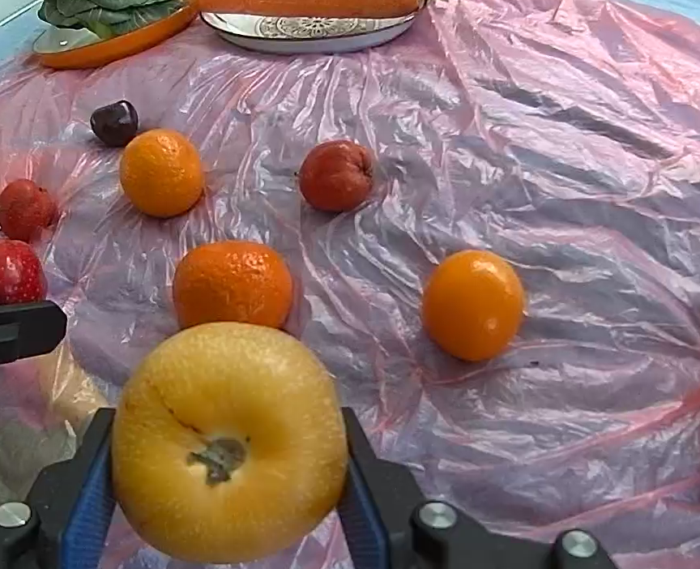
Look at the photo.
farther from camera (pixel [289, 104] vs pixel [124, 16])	Pixel [124, 16].
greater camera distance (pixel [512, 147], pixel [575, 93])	Pixel [575, 93].
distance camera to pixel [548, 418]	16.1 cm.
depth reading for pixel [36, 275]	14.4 cm.
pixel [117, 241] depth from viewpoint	21.6 cm.
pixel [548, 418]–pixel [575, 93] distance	20.8 cm.
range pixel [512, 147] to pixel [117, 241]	19.9 cm.
